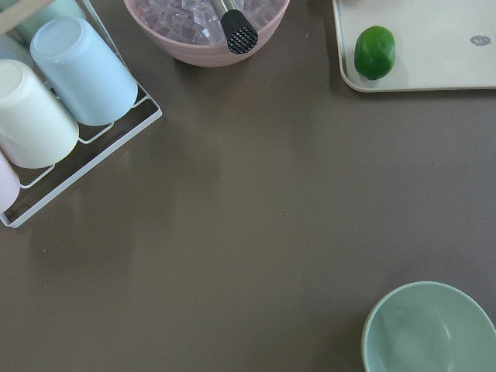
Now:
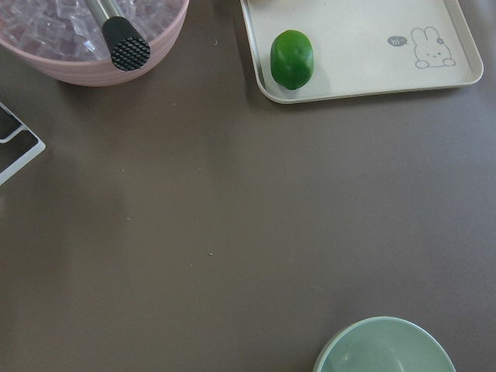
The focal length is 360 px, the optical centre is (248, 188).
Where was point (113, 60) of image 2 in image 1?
[228, 45]
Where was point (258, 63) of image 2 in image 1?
[343, 54]
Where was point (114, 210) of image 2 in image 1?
[210, 169]
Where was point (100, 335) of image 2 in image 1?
[192, 265]
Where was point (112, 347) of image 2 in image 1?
[201, 276]
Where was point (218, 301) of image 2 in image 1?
[288, 254]
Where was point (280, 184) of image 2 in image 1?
[352, 163]
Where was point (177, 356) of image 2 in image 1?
[251, 292]
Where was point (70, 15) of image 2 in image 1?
[193, 7]
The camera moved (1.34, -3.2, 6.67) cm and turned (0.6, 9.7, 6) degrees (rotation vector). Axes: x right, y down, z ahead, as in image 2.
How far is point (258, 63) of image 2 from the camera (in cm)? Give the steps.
Same point in image 1: (343, 54)
Lens distortion: small
Without the rotation = (343, 54) rotated by (-0.6, -9.7, -6) degrees = (266, 56)
Parallax in x = 266 - 258 = 8 px, too small to triangulate
Estimated depth ≈ 43.5 cm
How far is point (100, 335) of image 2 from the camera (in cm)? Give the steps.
Same point in image 1: (192, 265)
Lens distortion: small
Without the rotation = (192, 265) rotated by (-0.6, -9.7, -6) degrees = (136, 281)
Parallax in y = 281 - 335 = -54 px
Pixels from centre = 281 - 188 = 93 px
Depth = (focal length * move down - pixels from centre * move ahead) / parallax = (360 * (-3.2) - 93 * 6.67) / (-54) = (-1152 - 620.31) / (-54) = -1772.31 / (-54) = 32.8 cm
